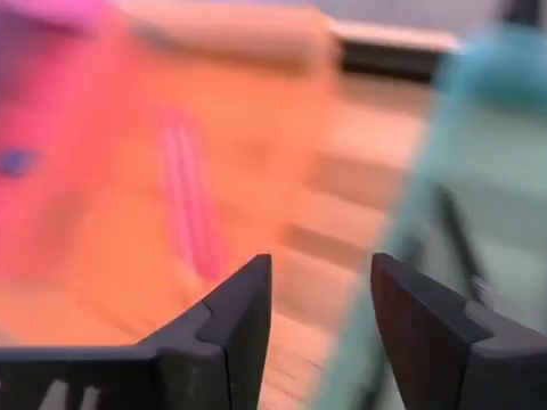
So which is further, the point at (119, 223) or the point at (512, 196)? the point at (119, 223)
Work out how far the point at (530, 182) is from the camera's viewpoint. roughly 21.9 cm
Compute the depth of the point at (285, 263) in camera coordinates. roughly 25.9 cm
